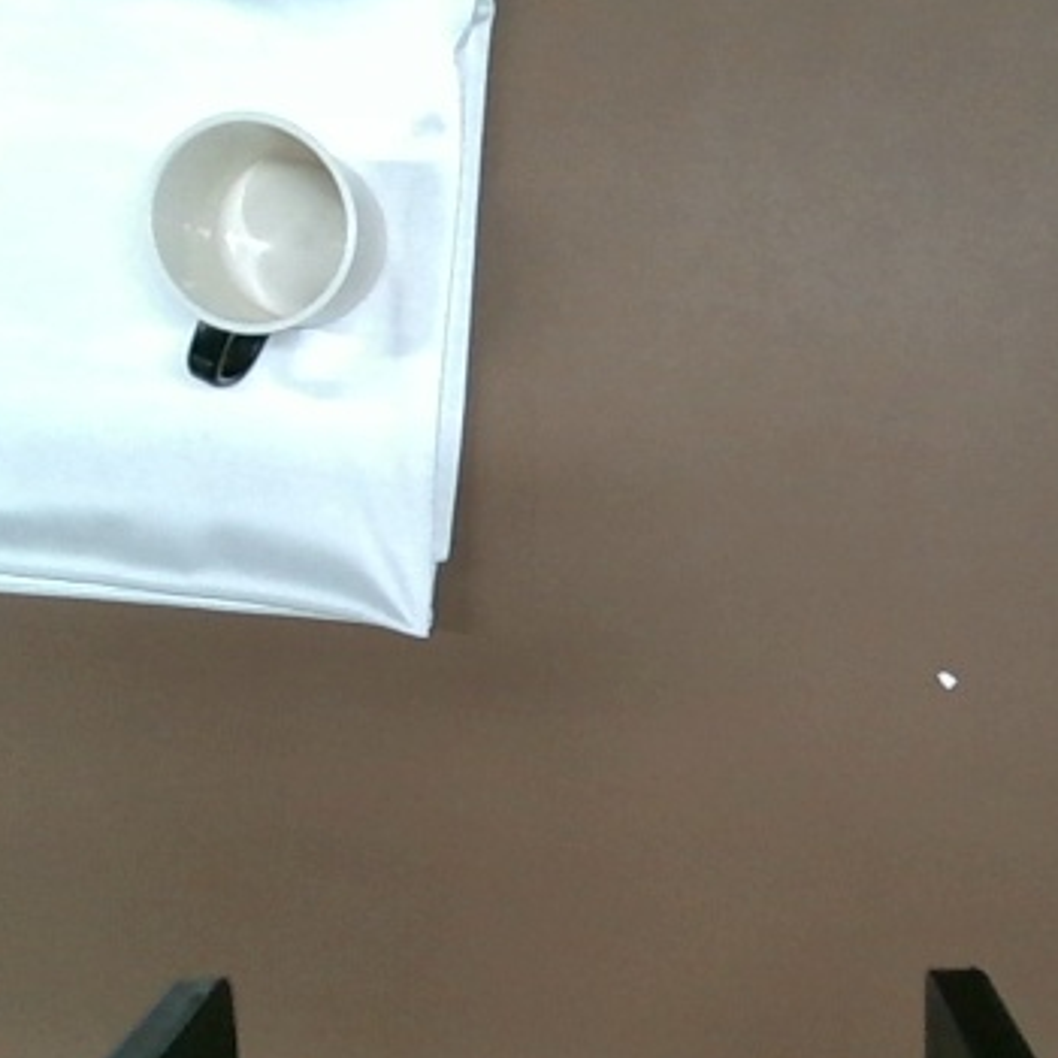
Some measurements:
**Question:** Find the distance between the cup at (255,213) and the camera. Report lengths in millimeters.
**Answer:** approx. 589 mm

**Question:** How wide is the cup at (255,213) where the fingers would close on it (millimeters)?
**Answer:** approx. 100 mm

